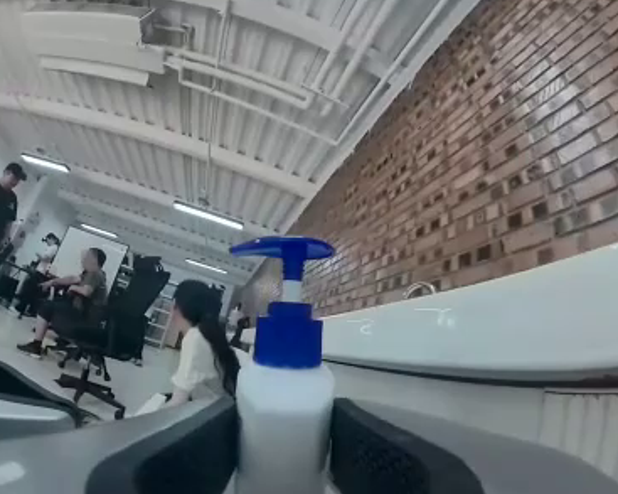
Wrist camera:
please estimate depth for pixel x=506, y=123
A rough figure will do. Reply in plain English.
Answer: It's about 67 centimeters away.
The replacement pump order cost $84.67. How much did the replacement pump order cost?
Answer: The replacement pump order cost $84.67.
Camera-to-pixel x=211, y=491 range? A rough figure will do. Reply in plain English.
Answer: It's roughly 7 centimeters from the lens.
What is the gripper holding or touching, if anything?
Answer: a white bottle with a blue pump
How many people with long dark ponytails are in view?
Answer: There is one person with a long dark ponytail.
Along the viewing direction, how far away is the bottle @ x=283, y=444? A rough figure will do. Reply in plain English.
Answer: Its depth is about 8 centimeters.
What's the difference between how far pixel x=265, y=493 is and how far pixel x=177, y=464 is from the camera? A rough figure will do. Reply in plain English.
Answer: That's about 2 centimeters.
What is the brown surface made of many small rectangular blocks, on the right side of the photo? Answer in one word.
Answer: wall
